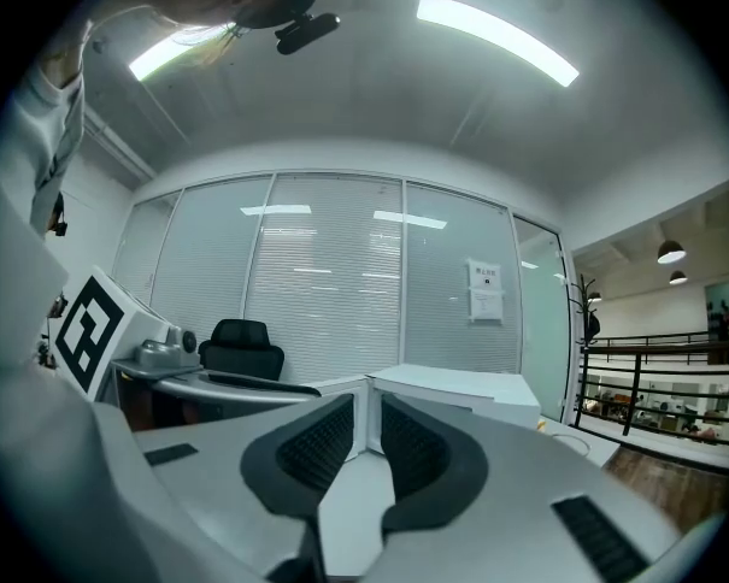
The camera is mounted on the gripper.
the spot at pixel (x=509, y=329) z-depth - 1198 millimetres
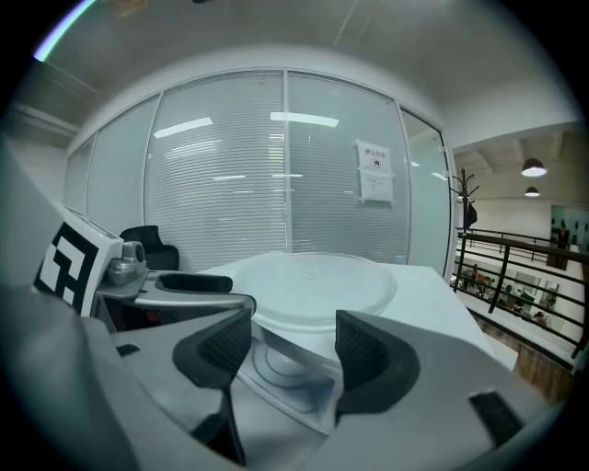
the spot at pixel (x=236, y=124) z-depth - 745 millimetres
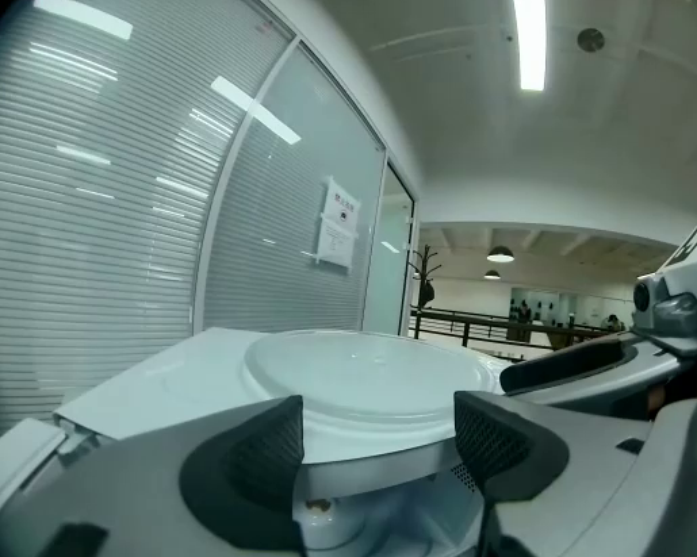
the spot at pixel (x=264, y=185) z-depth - 810 millimetres
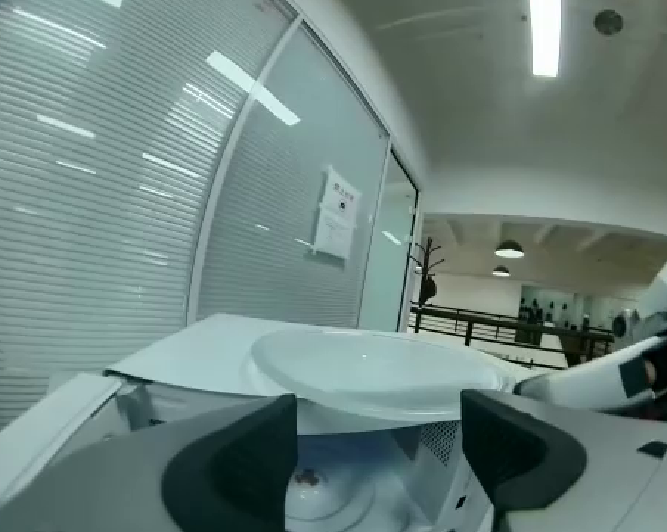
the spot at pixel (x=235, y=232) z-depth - 836 millimetres
